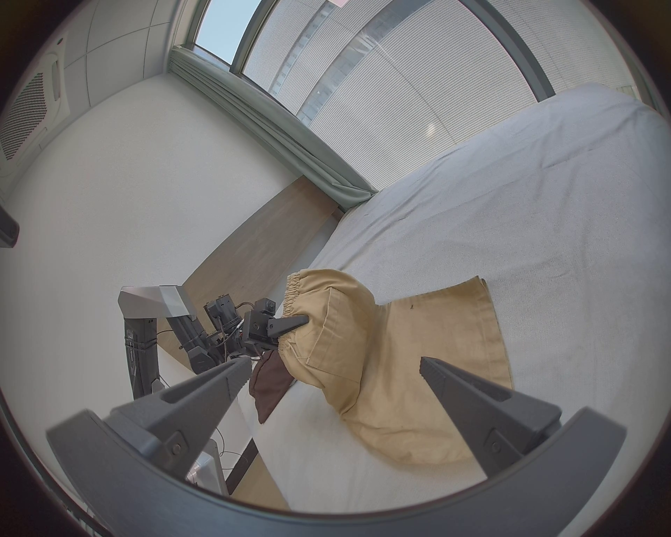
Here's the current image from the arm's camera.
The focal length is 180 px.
- Please tell me the depth of point (x=236, y=214) as seen from the camera.
- 104 centimetres.
- Would point (x=491, y=352) be farther from the viewpoint than point (x=296, y=145)? True or false?
- False.
- Estimate depth: point (x=226, y=124).
- 110 centimetres.
- From where this photo was taken, how far away is point (x=370, y=195)?
- 124 centimetres.
- How far into the scene is point (x=448, y=197), counting from the camera?
- 49 centimetres.
- Quick one: depth of point (x=412, y=144)?
- 98 centimetres.
